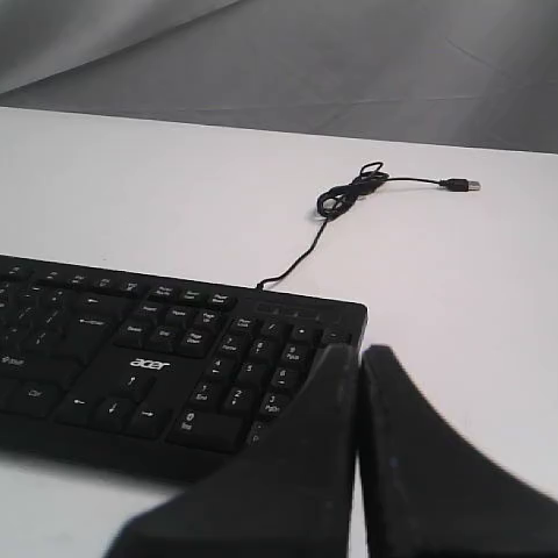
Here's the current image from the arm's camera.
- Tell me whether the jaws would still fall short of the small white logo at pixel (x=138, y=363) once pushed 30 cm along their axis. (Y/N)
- N.
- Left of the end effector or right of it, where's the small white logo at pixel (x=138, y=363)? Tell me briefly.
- From what I can see, left.
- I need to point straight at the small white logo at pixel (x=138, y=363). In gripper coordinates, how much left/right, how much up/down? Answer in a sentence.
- The gripper should go 11.1 cm to the left and 8.5 cm down.
